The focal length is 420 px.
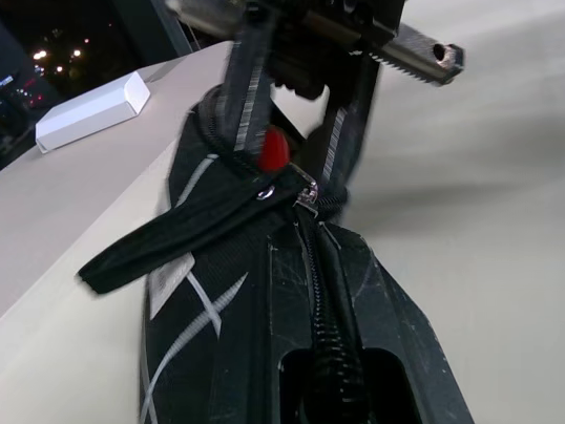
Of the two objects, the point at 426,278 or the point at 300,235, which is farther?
the point at 426,278

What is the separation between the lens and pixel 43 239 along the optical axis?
36.4 centimetres

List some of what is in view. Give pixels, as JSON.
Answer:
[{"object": "red marker", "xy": [273, 149]}]

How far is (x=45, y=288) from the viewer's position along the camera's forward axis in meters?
0.29

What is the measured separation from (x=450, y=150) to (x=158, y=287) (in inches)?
7.51

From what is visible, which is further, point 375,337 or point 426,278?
point 426,278

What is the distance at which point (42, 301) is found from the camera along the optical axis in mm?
279

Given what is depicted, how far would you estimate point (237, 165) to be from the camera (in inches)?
4.72

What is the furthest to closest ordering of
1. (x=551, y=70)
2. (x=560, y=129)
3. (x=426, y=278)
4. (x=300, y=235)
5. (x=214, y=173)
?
(x=551, y=70) > (x=560, y=129) > (x=426, y=278) > (x=214, y=173) > (x=300, y=235)

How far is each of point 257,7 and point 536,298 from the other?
14.0 centimetres

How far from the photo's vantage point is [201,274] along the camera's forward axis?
4.10 inches

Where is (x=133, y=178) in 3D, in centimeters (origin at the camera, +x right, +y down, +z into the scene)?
(-14.3, -3.2, 39.5)

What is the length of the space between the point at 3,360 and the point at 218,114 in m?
0.22

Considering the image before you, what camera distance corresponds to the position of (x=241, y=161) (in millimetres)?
121

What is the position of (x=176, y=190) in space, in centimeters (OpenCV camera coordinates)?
(-3.2, -0.6, 12.4)

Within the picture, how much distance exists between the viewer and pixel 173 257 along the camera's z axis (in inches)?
4.26

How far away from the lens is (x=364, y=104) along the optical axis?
14.2cm

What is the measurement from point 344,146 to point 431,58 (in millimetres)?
45
